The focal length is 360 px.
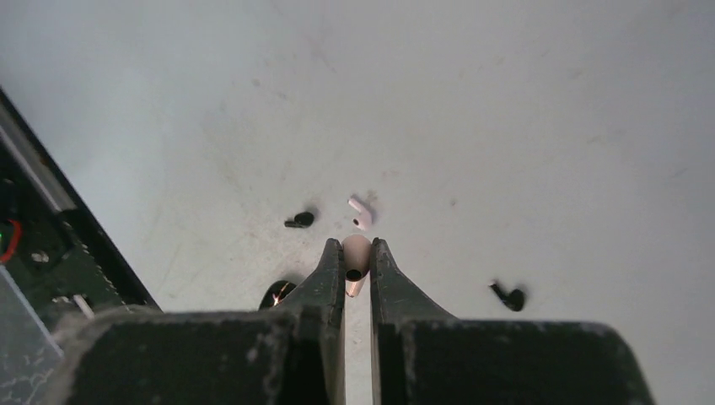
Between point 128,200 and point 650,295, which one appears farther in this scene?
point 128,200

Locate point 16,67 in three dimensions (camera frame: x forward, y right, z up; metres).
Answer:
(0.405, -0.387, 0.153)

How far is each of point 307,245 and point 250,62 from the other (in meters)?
0.180

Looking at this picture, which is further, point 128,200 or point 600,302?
point 128,200

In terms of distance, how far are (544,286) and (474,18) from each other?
226mm

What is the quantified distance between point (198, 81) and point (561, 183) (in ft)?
1.121

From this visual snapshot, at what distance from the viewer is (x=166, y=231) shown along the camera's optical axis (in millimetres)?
384

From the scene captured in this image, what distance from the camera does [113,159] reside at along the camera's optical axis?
1.276 feet

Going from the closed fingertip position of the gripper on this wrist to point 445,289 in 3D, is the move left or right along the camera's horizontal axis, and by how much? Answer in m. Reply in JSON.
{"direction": "right", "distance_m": 0.076}

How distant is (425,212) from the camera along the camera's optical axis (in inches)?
12.46

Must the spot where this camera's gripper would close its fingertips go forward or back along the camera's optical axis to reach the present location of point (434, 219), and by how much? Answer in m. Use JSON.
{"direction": "forward", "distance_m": 0.166}

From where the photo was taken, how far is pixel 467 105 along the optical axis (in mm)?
298

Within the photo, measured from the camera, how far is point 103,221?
1.321 ft

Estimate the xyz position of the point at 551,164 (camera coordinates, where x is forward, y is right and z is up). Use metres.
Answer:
(0.288, 0.153, 0.030)

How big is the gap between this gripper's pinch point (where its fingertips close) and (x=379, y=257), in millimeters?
29

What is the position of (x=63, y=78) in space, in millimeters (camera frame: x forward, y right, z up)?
(392, -325, 136)

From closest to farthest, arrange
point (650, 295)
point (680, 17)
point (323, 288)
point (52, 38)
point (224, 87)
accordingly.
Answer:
point (323, 288)
point (680, 17)
point (650, 295)
point (224, 87)
point (52, 38)

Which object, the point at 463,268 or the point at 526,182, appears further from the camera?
the point at 463,268

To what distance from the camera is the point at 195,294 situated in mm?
385

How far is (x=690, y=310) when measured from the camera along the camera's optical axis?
27.7cm

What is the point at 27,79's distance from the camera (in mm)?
404

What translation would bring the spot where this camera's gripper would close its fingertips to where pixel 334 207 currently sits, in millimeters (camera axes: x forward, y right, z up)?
(186, -24, 14)

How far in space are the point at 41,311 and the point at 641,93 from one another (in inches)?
25.85

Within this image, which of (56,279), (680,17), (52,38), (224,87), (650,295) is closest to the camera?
(680,17)

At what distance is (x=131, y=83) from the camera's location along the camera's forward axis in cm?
37.2

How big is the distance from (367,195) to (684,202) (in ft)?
0.801

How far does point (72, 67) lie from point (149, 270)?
23.5 cm
